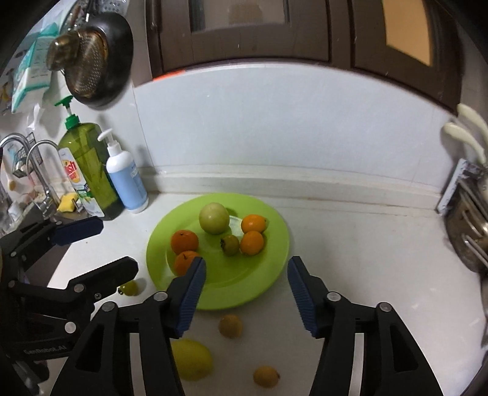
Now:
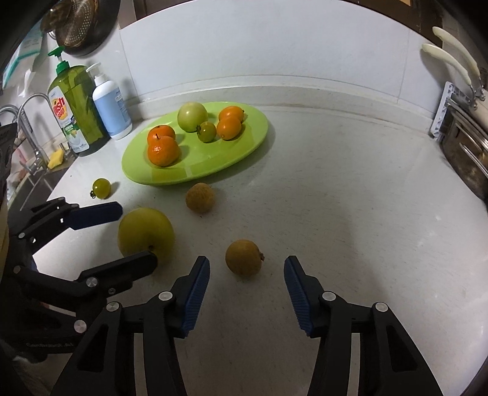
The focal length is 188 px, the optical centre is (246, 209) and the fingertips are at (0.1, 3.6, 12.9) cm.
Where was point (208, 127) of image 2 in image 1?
[231, 240]
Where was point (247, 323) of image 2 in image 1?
out of view
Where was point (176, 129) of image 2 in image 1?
[198, 230]
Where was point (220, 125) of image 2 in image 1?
[243, 241]
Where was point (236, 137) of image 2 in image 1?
[259, 252]
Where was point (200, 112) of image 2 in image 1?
[223, 217]
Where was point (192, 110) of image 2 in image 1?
[215, 215]
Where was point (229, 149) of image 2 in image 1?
[253, 269]
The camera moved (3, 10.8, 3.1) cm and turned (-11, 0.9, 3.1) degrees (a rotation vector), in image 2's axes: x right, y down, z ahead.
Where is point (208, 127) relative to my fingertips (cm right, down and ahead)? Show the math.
In image 1: (231, 240)
Lens distortion: too large to triangulate
Depth by eye ~ 23.2 cm
Right of the camera ~ -5.1 cm
Down from the camera ~ -11.1 cm
From the fingertips = (right, down, depth) - fingertips = (-5.1, -11.1, 23.2) - (0.1, 3.6, 12.9) = (-5.2, -14.7, 10.3) cm
Between the fingers? no
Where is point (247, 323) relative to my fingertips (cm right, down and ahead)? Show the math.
In image 1: out of view, so can't triangulate
Depth by eye ~ 11.7 cm
Right of the camera ~ 0.0 cm
Down from the camera ~ 8.2 cm
From the fingertips = (right, down, depth) - fingertips = (0.0, 8.2, 11.7) - (0.1, 3.6, 12.9) = (-0.1, 4.6, -1.2) cm
Between the fingers? no
